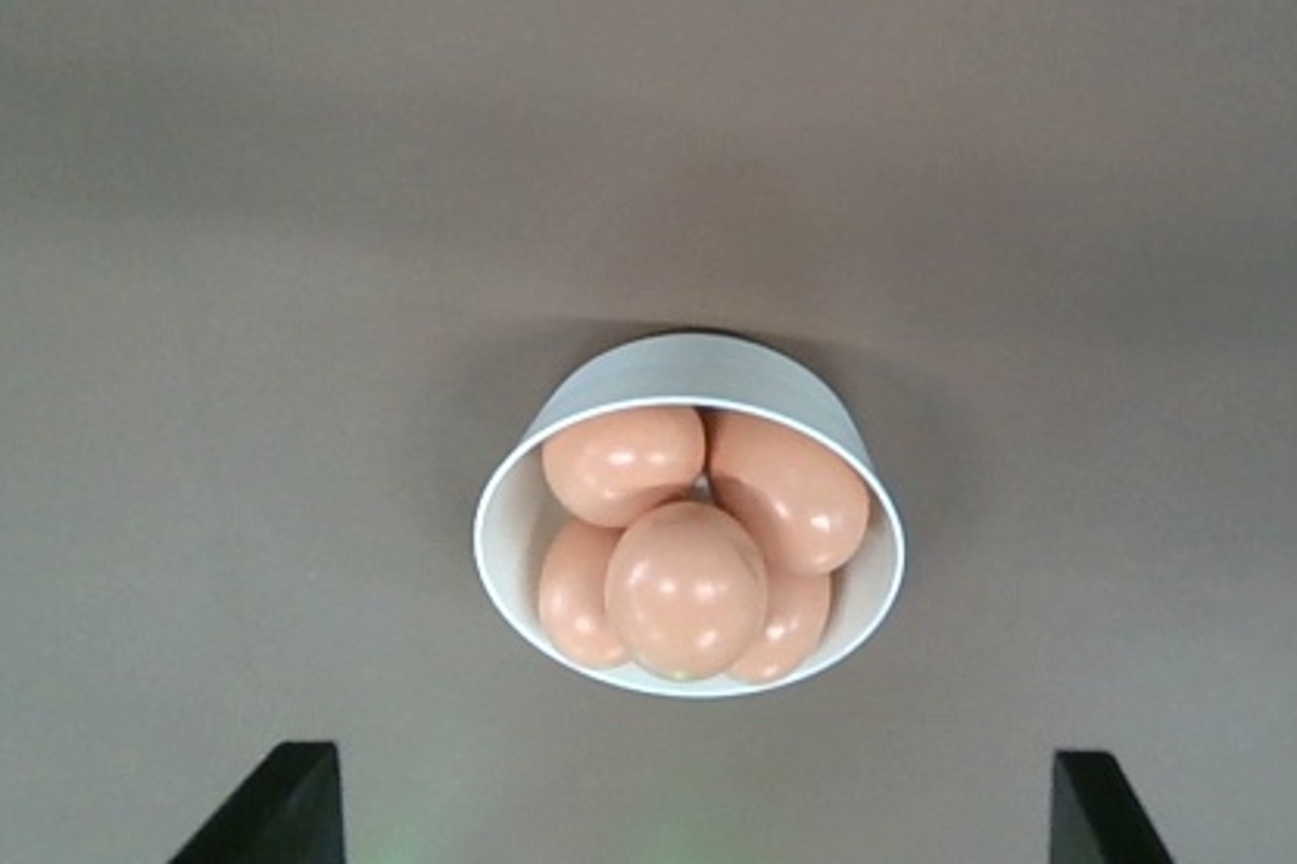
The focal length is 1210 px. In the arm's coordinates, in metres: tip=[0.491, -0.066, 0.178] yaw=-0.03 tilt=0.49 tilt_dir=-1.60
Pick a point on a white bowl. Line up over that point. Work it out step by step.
White bowl: pixel (699, 369)
Where the gripper would land: (736, 171)
Offset right in the picture ≈ -0.010 m
Offset up in the picture ≈ -0.043 m
Picture right, in the arm's axes = (cos(yaw), sin(yaw)) = (cos(-0.03), sin(-0.03)) = (1.000, -0.030)
Picture up, in the arm's axes = (-sin(yaw), cos(yaw)) = (0.030, 1.000)
Move = offset right × picture right + offset up × picture up = -0.010 × (1.000, -0.030) + (-0.043) × (0.030, 1.000) = (-0.011, -0.043) m
New position = tip + move = (0.491, -0.066) + (-0.011, -0.043) = (0.480, -0.109) m
Distance to move = √((-0.011)² + (-0.043)²) = 0.044 m
Already lined up (within 0.02 m)? 0.044 ≥ 0.02, so no
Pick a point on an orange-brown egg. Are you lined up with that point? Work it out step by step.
Orange-brown egg: pixel (784, 485)
Where the gripper would land: (736, 171)
Offset right in the picture ≈ 0.012 m
Offset up in the picture ≈ -0.068 m
Picture right, in the arm's axes = (cos(yaw), sin(yaw)) = (cos(-0.03), sin(-0.03)) = (1.000, -0.030)
Picture up, in the arm's axes = (-sin(yaw), cos(yaw)) = (0.030, 1.000)
Move = offset right × picture right + offset up × picture up = 0.012 × (1.000, -0.030) + (-0.068) × (0.030, 1.000) = (0.010, -0.068) m
New position = tip + move = (0.491, -0.066) + (0.010, -0.068) = (0.501, -0.134) m
Distance to move = √(0.010² + (-0.068)²) = 0.069 m
Lined up (within 0.02 m)? 0.069 ≥ 0.02, so no
